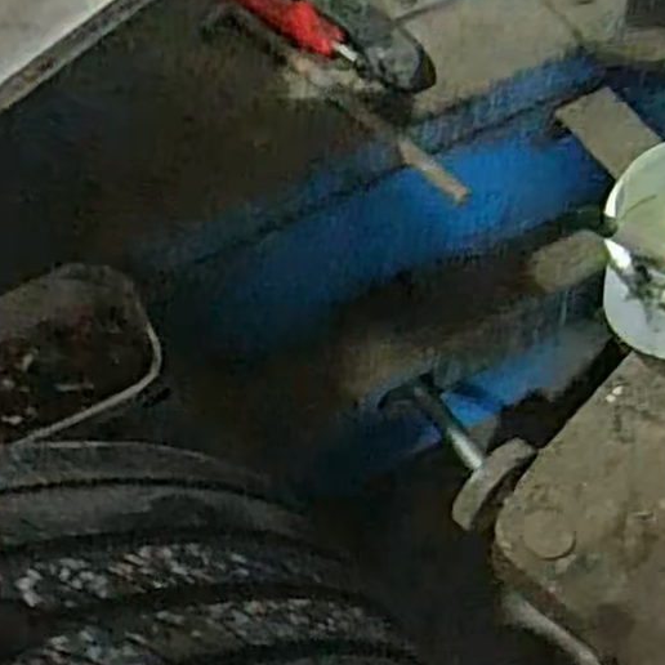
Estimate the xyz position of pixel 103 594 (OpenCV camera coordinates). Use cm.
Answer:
(-10.3, 11.8, 41.7)

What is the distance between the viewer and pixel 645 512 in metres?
0.707

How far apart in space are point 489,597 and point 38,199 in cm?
61.5

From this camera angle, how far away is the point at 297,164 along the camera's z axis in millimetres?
697

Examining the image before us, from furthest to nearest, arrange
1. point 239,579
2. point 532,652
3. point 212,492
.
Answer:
point 532,652, point 212,492, point 239,579

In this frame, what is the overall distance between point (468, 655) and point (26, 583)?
66.0cm

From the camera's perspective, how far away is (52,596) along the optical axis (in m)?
0.405

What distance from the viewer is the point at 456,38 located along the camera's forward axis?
732 millimetres

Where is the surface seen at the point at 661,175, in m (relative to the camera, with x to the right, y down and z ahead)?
(0.243, -0.113, 0.710)

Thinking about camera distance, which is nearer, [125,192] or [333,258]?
[125,192]

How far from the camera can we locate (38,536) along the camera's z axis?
43.2 centimetres

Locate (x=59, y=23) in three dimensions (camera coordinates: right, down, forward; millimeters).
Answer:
(-127, -141, 476)

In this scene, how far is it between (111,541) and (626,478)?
0.441 metres

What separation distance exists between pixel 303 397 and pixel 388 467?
0.302 metres

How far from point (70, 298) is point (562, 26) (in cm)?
40.1

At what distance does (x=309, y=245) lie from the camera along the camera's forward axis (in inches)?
28.56

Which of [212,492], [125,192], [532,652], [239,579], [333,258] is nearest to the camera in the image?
[239,579]

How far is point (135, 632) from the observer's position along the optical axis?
1.331ft

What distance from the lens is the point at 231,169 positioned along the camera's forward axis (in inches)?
27.36

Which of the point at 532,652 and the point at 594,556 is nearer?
the point at 594,556

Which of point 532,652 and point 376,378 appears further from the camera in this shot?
point 532,652

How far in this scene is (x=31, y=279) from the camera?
0.625 meters

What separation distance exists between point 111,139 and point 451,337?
1.045 ft
